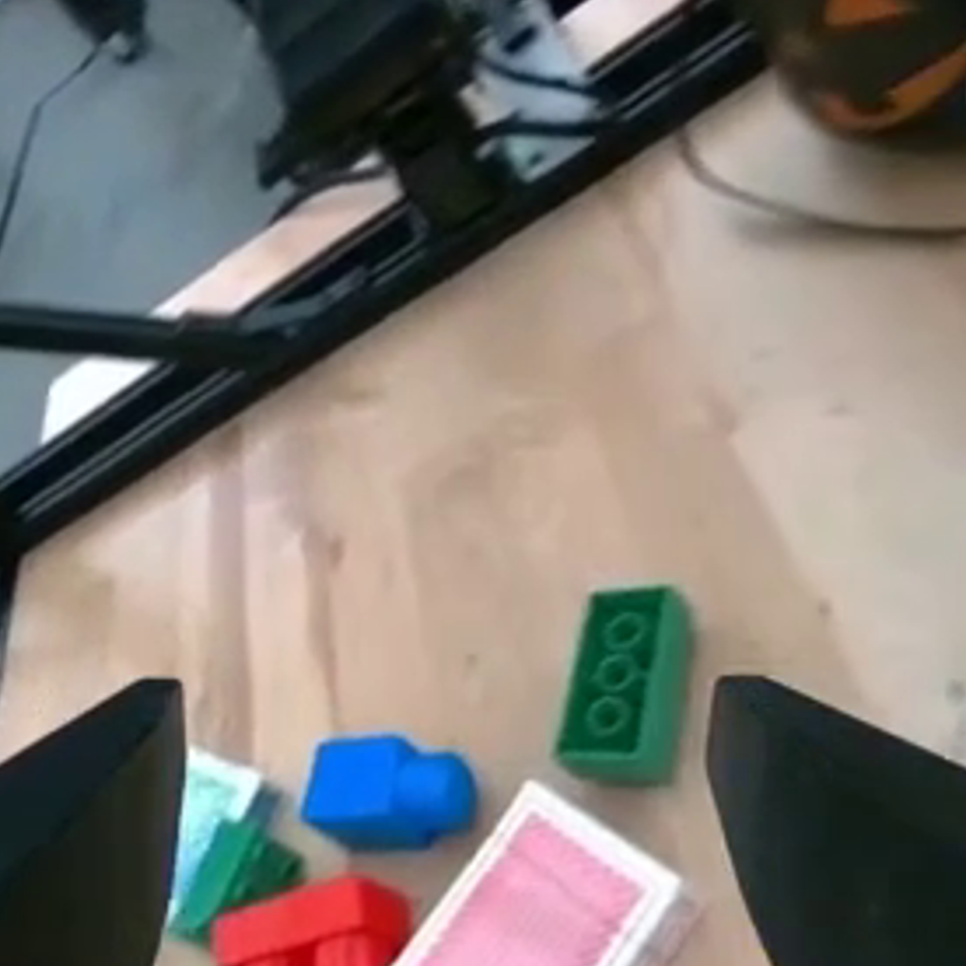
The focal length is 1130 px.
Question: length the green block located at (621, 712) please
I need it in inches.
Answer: 2.6 inches

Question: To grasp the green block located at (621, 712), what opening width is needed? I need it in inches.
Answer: 1.5 inches

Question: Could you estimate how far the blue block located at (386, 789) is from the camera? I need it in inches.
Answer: 15.4 inches

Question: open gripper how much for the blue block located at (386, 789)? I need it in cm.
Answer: 3.9 centimeters

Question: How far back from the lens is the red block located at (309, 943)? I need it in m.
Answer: 0.378 meters

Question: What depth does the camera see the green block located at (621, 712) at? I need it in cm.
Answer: 36.6 centimeters

